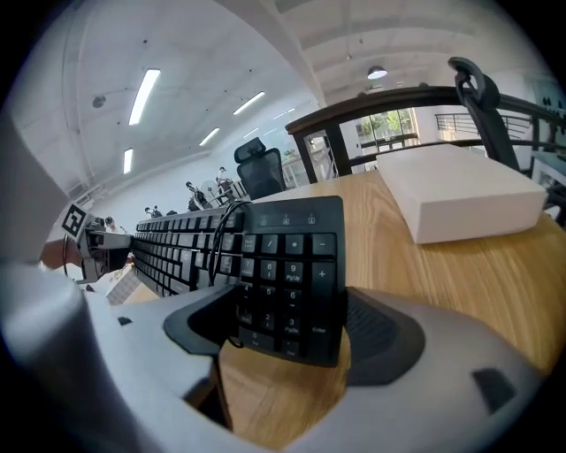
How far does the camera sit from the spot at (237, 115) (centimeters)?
407.7cm.
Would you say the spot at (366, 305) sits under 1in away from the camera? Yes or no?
No.
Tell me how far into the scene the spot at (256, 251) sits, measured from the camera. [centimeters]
10.1cm.
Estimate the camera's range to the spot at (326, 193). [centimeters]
37.4cm.
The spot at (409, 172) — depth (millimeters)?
162mm.
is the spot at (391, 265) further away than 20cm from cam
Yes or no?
No.
